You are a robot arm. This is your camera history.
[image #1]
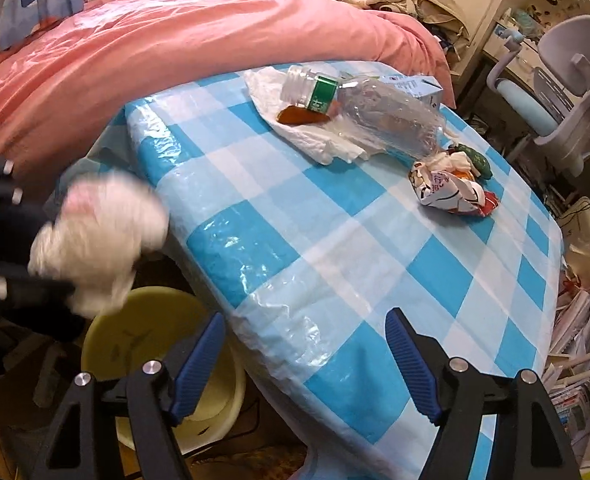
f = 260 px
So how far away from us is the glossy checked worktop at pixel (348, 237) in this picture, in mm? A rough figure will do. 185 mm
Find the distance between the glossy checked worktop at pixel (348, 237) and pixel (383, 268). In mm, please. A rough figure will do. 34 mm
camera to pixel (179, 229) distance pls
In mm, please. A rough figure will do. 166 mm
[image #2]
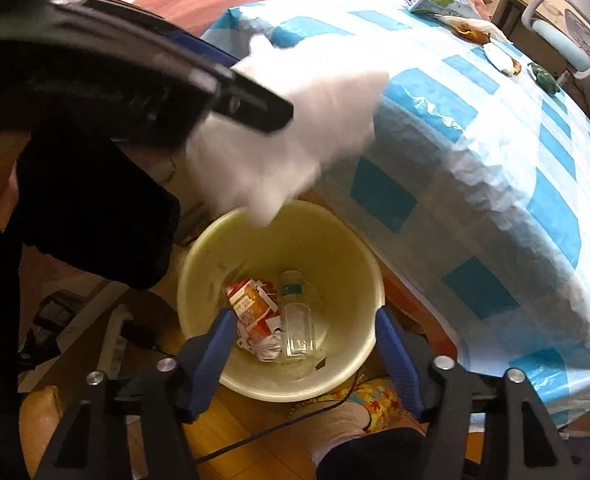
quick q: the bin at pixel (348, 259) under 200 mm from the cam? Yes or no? No
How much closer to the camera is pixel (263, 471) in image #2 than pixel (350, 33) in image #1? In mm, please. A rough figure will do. 61 mm
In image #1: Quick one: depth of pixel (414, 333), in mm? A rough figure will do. 87 mm
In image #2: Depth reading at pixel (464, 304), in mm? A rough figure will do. 184 mm
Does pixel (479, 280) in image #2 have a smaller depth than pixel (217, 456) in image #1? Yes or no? Yes
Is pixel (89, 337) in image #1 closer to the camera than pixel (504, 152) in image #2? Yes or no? No
